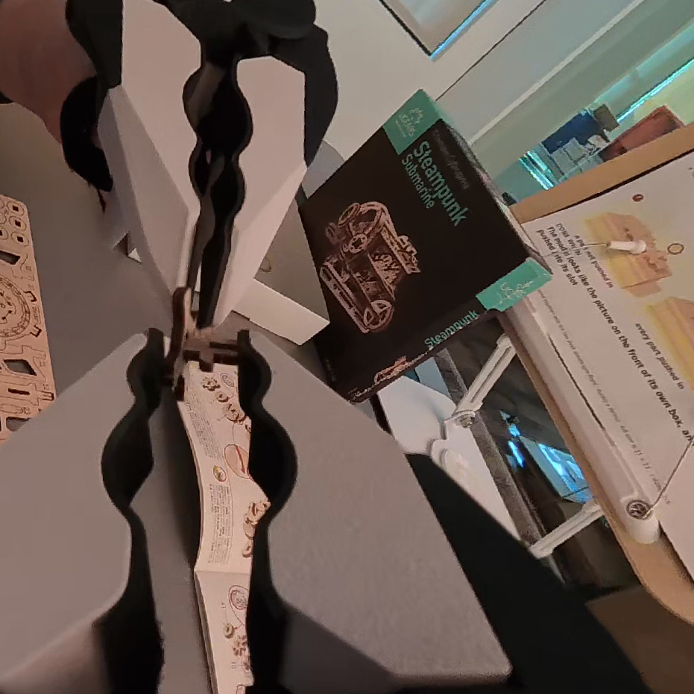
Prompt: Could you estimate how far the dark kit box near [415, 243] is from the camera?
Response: 47.6 cm

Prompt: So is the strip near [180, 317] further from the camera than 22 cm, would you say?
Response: no

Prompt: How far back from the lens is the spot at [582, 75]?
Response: 350.5 cm

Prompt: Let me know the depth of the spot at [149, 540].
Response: 26.5 cm

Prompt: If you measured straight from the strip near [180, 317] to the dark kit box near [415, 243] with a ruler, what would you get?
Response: 35.2 cm

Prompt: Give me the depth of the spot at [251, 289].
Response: 42.5 cm

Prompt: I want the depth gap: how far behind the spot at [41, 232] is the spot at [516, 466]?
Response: 278.2 cm

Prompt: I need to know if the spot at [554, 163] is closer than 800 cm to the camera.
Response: yes

